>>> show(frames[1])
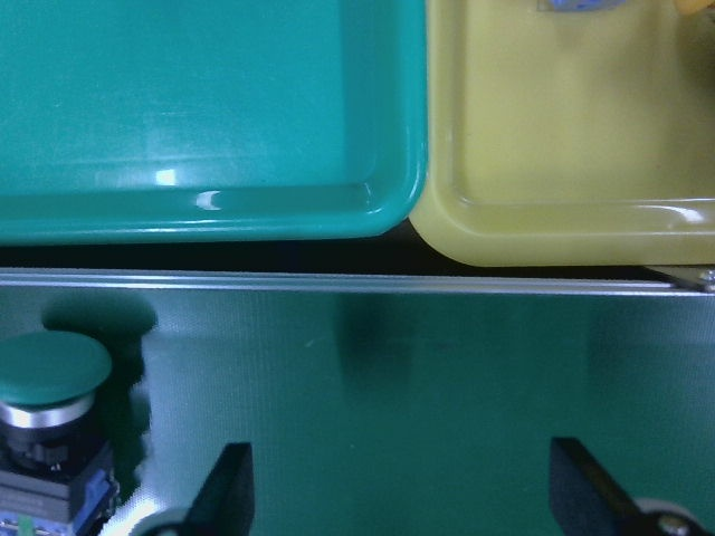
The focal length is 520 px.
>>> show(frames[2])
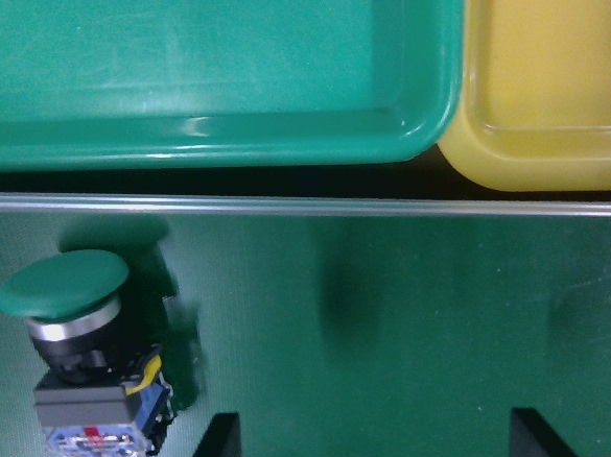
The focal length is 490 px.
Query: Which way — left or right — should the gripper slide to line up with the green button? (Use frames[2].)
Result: Left
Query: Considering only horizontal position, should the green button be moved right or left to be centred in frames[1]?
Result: Right
